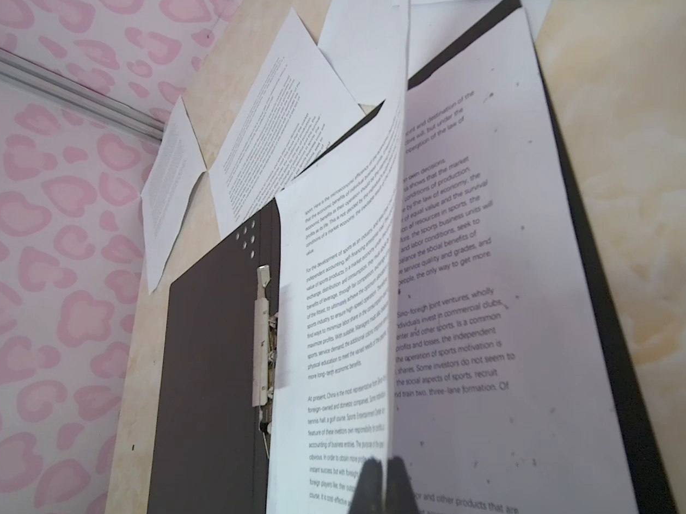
[request] Using depth, how far is the folder at [205, 366] from the top file at [341, 311]? Report lengths in inches. Just the number.
[reply] 8.2
[request] Along the camera's viewing axis, how much farther is the folder at [205, 366] than the top file at [341, 311]? Report lengths in inches. Just the number.
[reply] 5.7
[request] What's the distance to the spot at [201, 33] from the camera position? Report lengths in inches. Just the number.
[reply] 25.0
